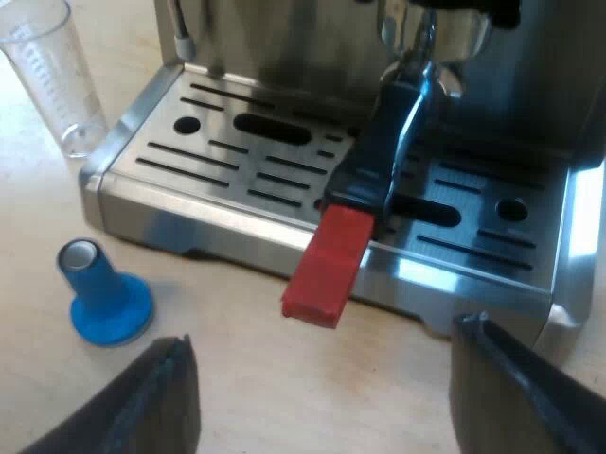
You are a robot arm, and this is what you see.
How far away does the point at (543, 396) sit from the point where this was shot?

8.5cm.

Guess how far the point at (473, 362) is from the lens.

10.9cm.

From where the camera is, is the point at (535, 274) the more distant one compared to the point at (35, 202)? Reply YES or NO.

NO.

